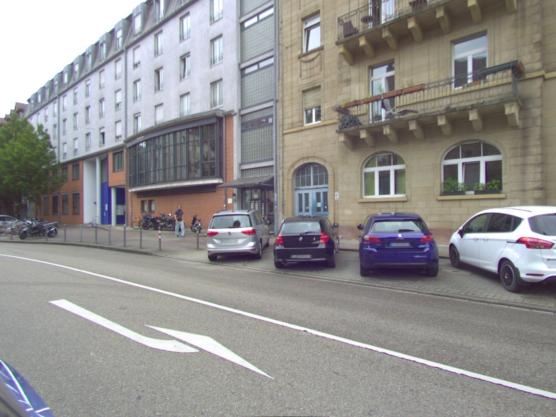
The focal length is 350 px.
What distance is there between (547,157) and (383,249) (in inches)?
291

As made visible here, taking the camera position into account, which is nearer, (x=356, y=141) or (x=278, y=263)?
(x=278, y=263)

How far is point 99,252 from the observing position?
15995 mm

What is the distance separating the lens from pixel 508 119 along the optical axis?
11134 mm

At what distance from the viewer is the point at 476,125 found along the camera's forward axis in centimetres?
1134

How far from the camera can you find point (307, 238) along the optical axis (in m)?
9.02

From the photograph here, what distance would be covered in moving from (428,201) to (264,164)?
9.61 metres

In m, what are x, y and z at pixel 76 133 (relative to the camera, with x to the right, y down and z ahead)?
(-22.37, -8.11, 39.39)

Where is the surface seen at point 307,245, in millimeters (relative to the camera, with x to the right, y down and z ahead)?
(760, 931, 8993)

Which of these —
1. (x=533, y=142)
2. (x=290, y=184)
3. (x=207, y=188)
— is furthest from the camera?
(x=207, y=188)

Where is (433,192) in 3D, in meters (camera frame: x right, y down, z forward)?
(5.80, -0.59, 12.72)

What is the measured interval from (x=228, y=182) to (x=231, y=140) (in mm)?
2485

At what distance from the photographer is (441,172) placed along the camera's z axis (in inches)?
497

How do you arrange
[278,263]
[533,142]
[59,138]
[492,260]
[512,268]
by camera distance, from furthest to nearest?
[59,138], [533,142], [278,263], [492,260], [512,268]

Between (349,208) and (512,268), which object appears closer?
(512,268)

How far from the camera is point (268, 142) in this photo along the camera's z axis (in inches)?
776

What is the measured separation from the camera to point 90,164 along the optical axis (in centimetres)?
3874

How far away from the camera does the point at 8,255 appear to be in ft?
47.9

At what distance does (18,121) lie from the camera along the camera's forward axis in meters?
41.3

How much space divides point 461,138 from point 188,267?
10218 millimetres

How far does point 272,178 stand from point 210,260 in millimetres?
8435

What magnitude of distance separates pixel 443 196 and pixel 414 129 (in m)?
2.59

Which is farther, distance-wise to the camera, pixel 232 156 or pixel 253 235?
pixel 232 156
